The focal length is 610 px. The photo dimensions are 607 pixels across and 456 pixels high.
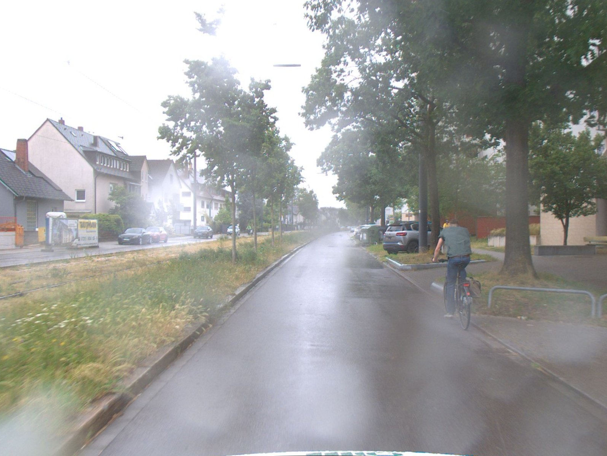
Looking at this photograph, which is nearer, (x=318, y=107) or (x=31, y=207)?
(x=318, y=107)

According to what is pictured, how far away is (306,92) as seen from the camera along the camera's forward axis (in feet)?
78.7

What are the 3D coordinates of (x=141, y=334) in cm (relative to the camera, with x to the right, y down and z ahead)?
(-178, 112, 682)

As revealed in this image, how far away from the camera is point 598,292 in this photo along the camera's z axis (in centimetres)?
1186

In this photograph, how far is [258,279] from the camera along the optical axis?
16.3 meters

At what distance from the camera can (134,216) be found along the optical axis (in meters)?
65.8

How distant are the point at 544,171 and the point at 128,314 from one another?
23115 mm

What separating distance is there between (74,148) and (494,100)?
59.7 metres

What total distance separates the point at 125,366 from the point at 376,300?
25.2ft

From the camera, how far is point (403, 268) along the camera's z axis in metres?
21.7

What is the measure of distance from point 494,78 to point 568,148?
2011 cm

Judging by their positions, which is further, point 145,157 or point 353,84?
point 145,157

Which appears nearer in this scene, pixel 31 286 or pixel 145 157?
pixel 31 286

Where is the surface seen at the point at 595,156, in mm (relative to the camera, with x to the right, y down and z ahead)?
(14258, -3332, 29452)

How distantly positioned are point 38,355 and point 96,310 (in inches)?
82.0

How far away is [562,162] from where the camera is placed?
87.1 ft

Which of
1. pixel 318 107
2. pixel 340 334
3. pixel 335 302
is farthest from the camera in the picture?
pixel 318 107

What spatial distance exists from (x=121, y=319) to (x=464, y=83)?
9.08m

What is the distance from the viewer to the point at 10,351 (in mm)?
5499

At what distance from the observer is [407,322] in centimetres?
1019

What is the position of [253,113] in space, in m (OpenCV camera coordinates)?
(-1.46, -3.21, 18.01)

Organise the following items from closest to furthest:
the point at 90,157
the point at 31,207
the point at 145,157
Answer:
the point at 31,207 → the point at 90,157 → the point at 145,157

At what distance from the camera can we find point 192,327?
8.48 meters
